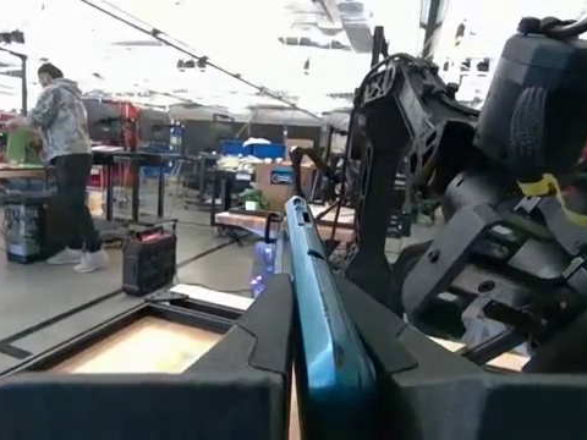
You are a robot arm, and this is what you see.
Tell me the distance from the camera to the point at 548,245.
The point at 548,245 has a depth from the camera of 18.1 cm.

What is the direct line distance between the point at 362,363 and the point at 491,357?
A string stretched from the point at 362,363 to the point at 491,357 would measure 61.7 cm.

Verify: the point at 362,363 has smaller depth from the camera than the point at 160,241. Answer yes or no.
Yes

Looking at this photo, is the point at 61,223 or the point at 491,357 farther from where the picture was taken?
Comparing the point at 61,223 with the point at 491,357, the object at greater depth is the point at 61,223.

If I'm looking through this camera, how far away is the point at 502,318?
In camera coordinates, the point at 502,318 has a depth of 17.3 cm.

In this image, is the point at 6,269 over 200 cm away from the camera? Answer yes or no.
Yes

